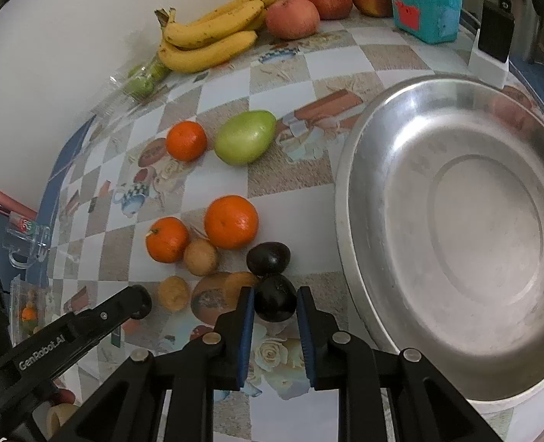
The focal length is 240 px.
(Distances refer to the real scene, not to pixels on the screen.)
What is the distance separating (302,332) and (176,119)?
0.278 metres

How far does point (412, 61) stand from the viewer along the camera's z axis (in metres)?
0.179

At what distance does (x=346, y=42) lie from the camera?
0.218 m

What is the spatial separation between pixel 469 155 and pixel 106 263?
0.373 metres

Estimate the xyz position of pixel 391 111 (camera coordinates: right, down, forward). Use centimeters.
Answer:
(8.3, -7.8, 13.8)

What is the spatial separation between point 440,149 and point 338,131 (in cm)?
8.4

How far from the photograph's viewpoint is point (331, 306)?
0.135 meters

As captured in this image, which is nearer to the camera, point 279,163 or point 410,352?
point 410,352

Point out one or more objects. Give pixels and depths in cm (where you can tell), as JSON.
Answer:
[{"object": "teal box", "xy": [425, 9]}, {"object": "wide steel bowl", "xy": [354, 207], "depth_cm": 12.4}, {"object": "green fruit", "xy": [244, 137], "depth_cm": 16.6}, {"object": "clear glass mug", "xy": [29, 244]}]

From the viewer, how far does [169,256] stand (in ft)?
0.547

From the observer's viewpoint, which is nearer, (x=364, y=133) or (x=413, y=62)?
(x=364, y=133)

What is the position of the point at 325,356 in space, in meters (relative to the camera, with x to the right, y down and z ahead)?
(0.019, 0.047, 0.071)

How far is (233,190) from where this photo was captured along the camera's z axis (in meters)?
0.191

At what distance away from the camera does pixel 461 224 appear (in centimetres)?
12.1

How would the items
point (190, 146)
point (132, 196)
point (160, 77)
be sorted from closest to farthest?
1. point (190, 146)
2. point (132, 196)
3. point (160, 77)

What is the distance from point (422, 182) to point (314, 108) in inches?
4.40

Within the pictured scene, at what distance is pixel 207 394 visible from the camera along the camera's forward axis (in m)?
0.053

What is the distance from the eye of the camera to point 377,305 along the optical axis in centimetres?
10.2
